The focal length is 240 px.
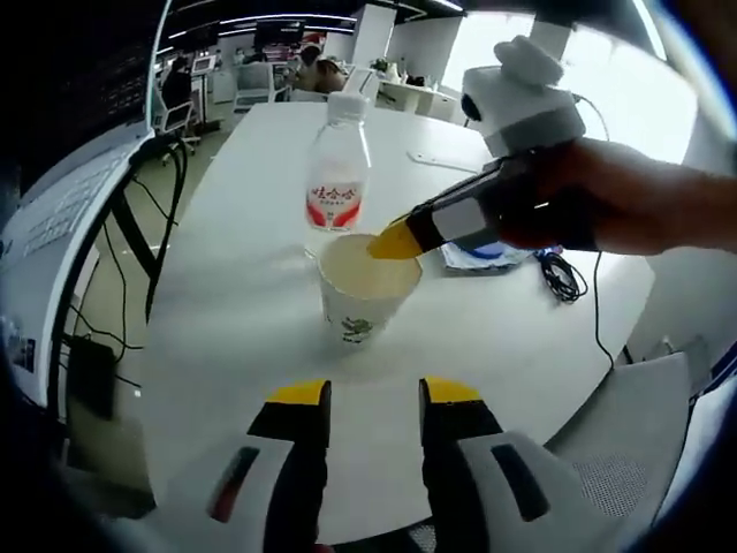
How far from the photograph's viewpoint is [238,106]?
5.615 feet

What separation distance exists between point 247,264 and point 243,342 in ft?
0.302

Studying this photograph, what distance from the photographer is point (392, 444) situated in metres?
0.158

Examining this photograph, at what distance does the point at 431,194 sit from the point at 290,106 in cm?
70.0

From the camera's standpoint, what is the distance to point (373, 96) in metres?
2.431

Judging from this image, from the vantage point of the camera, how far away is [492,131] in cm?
12.0

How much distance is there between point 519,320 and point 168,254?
45.1 centimetres

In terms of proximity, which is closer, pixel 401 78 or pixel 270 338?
pixel 270 338

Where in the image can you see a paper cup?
(364, 295)

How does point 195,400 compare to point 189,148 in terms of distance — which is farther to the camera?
point 189,148

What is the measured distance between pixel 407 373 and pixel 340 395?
0.203 feet

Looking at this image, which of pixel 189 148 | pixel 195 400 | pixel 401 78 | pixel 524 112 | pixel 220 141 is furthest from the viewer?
pixel 401 78

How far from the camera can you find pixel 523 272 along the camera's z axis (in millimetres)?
335

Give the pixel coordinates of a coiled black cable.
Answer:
(560, 274)

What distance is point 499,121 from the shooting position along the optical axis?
0.104m

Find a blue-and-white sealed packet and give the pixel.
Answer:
[481,251]

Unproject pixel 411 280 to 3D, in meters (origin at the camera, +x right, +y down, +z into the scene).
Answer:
(0.025, 0.004, 0.170)

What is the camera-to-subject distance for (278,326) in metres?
0.203

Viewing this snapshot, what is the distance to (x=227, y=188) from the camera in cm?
31.8

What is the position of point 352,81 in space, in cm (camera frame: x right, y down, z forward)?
(-22.2, -184.1, 176.9)

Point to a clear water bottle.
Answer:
(339,173)

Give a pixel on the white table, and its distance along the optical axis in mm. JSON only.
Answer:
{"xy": [230, 300], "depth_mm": 207}
